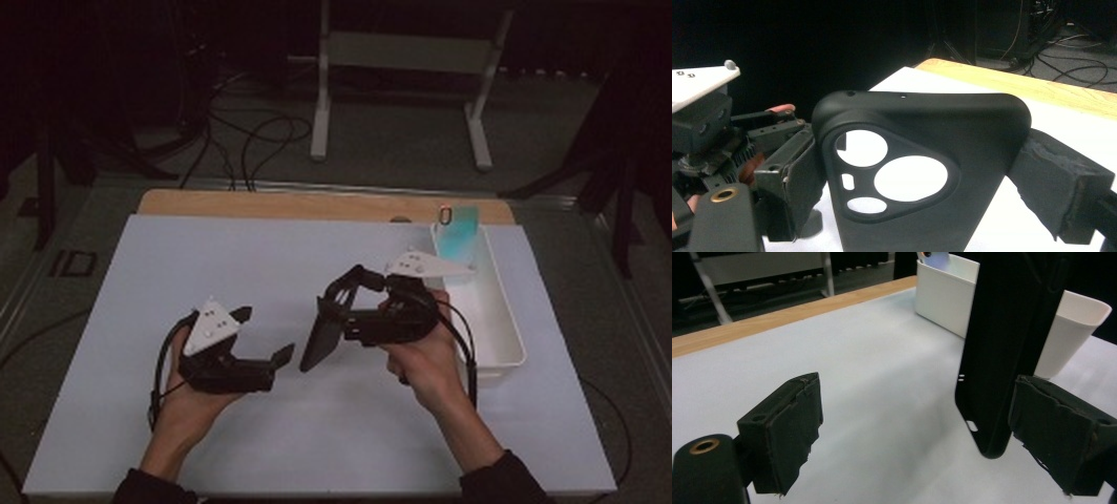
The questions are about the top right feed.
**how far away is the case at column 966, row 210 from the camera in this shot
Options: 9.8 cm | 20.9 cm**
9.8 cm

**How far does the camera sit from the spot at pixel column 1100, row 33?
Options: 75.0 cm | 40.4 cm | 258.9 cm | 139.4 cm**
139.4 cm

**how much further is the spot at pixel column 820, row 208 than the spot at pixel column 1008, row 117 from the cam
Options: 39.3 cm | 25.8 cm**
25.8 cm

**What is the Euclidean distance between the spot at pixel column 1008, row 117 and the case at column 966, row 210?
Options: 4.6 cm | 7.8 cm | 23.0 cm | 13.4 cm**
4.6 cm

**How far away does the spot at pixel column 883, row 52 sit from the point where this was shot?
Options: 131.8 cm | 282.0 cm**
131.8 cm

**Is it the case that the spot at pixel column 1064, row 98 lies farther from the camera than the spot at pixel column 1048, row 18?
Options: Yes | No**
No

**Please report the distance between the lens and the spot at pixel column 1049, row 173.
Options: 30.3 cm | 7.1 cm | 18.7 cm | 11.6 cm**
7.1 cm

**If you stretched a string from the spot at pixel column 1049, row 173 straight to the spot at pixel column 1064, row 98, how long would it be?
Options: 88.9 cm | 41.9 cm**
41.9 cm

